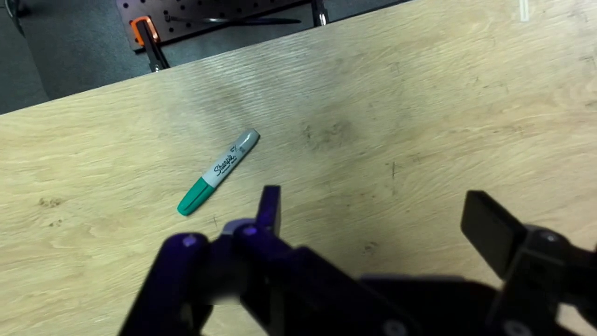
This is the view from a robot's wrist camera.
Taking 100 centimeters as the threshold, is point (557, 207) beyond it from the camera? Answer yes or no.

No

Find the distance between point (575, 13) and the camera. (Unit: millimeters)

About 451 millimeters.

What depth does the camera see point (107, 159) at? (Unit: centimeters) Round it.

It's roughly 43 centimeters from the lens.

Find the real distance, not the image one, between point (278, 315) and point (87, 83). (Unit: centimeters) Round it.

approx 52 centimeters

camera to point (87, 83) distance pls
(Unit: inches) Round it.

The depth is 19 inches.

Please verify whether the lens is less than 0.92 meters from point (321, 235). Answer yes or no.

Yes

